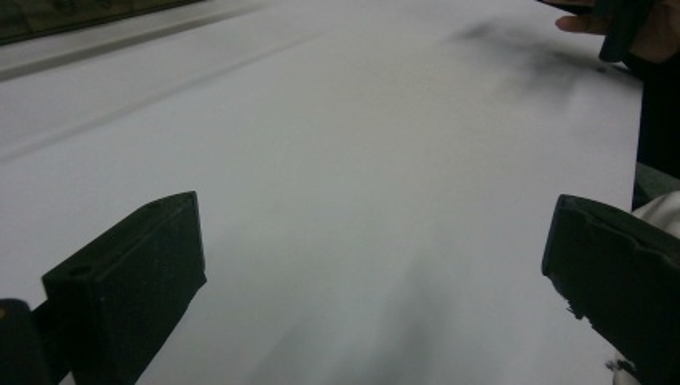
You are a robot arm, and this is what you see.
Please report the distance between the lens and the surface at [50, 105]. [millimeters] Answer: 197
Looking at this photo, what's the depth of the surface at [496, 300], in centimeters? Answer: 16.1
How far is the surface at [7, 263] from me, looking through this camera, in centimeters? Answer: 13.5
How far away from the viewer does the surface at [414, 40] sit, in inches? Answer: 13.5
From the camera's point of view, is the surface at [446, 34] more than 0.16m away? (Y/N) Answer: Y.
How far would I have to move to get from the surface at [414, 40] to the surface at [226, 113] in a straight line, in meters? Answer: 0.216
